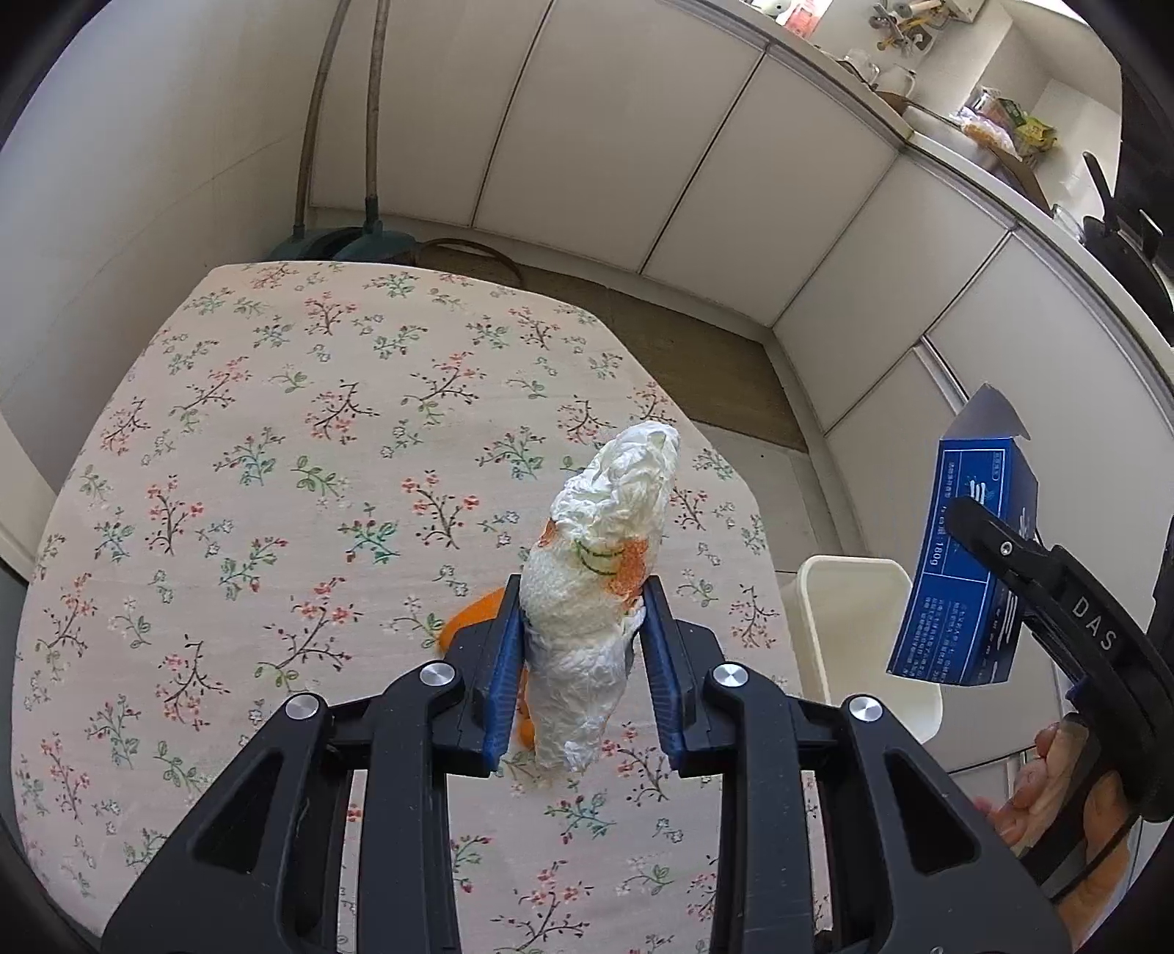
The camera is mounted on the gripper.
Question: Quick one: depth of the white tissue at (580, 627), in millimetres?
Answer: The camera is 100 millimetres from the white tissue at (580, 627).

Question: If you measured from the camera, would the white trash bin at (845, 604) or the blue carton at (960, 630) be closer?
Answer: Looks like the blue carton.

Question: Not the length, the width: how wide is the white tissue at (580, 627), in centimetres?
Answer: 3.0 centimetres wide.

